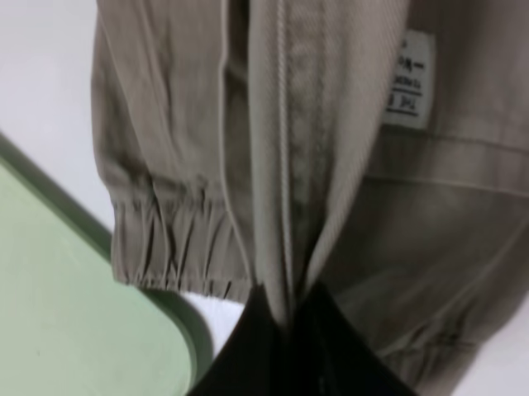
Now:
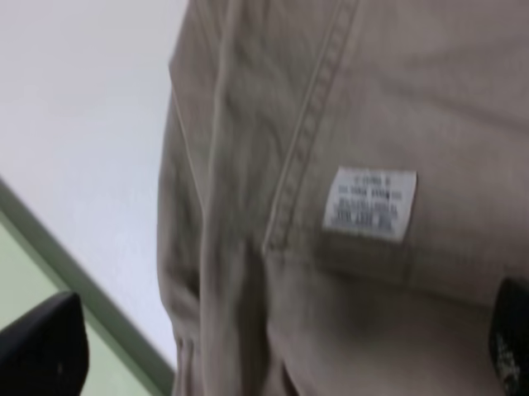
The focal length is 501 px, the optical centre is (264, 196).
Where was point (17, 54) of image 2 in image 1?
out of view
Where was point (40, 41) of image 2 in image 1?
out of view
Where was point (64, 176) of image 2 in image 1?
[25, 85]
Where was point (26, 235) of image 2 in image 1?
out of view
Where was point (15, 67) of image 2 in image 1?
out of view
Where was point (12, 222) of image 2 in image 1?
out of view
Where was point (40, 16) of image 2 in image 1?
out of view
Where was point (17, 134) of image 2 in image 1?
out of view
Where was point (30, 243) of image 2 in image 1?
out of view
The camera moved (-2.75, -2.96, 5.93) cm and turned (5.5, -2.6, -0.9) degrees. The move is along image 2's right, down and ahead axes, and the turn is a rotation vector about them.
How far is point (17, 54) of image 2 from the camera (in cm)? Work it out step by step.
Match in image 1: out of view, so can't triangulate
Estimated depth: about 27.3 cm
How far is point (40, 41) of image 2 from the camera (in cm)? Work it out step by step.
Match in image 1: out of view, so can't triangulate
Estimated depth: about 26.8 cm
